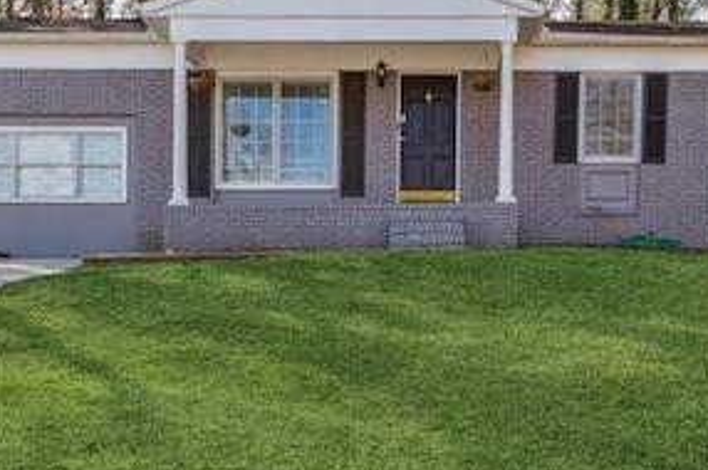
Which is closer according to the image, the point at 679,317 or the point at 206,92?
the point at 679,317

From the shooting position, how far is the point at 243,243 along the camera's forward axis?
44.4 feet

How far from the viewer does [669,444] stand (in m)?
4.69

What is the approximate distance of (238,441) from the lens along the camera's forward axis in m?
4.77

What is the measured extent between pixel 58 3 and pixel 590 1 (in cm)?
1453

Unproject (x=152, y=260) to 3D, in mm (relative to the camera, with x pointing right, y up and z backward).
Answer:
(-2331, -319, -12520)

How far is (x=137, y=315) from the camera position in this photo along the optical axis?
7.82 m

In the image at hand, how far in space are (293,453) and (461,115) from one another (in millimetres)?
10792

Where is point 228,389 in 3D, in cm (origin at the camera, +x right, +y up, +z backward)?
(-67, -83, -568)

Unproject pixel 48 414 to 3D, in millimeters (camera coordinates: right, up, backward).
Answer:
(-1484, -879, -5208)

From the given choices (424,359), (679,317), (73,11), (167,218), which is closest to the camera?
(424,359)

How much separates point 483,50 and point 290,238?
3.84m

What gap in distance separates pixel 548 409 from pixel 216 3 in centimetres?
1002

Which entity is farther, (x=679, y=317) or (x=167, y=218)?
(x=167, y=218)

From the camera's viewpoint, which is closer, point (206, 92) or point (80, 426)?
point (80, 426)

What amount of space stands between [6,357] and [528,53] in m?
9.92

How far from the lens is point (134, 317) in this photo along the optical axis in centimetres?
773

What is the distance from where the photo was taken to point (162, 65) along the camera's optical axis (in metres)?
15.0

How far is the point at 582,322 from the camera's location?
24.3 feet

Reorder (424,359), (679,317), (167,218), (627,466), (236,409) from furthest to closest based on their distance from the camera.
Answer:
(167,218) > (679,317) > (424,359) > (236,409) > (627,466)

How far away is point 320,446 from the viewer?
4.70m

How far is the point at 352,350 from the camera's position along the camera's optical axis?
6636mm

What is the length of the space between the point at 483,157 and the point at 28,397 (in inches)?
398
